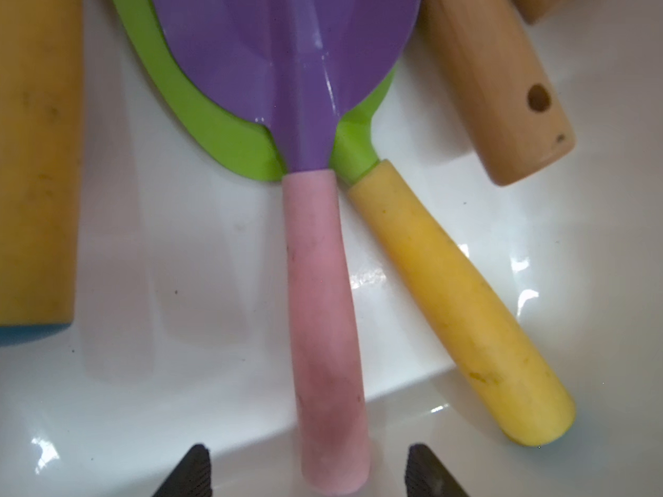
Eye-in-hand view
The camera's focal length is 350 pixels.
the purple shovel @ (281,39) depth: 3.9 inches
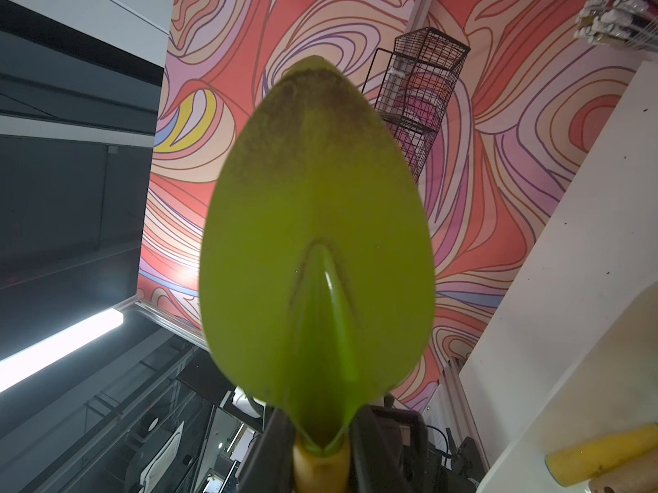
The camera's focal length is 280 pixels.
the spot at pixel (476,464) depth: 17.8 inches
